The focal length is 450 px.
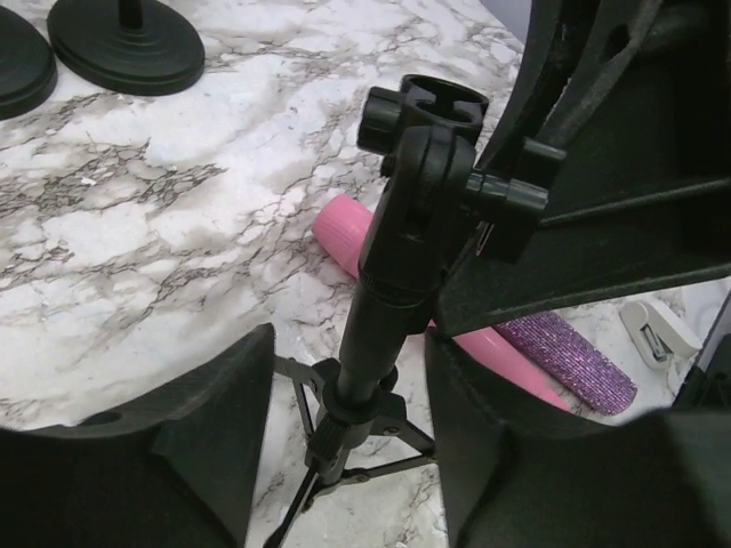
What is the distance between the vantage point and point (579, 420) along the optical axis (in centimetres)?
7.5

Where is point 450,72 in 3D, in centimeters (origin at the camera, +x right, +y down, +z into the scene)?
(10.1, -25.7, 55.1)

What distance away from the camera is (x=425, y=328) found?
0.135 m

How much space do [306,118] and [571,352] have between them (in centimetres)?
30.1

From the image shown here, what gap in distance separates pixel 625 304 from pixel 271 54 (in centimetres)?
43.3

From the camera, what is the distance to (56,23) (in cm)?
33.2

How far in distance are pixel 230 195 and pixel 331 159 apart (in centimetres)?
10.3

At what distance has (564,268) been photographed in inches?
4.84

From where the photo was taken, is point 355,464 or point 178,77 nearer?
point 355,464

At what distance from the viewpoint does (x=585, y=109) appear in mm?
109

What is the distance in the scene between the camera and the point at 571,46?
13.3 cm

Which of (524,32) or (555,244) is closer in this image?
(555,244)

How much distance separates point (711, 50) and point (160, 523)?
0.149 meters

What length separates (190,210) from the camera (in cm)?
31.2

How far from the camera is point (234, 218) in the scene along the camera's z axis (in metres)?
0.323

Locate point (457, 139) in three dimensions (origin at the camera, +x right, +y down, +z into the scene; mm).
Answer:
(20, -32, 103)

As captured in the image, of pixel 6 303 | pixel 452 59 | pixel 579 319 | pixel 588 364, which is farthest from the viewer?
pixel 452 59

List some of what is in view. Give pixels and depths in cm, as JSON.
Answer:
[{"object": "tripod stand", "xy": [383, 285], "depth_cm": 11.7}]
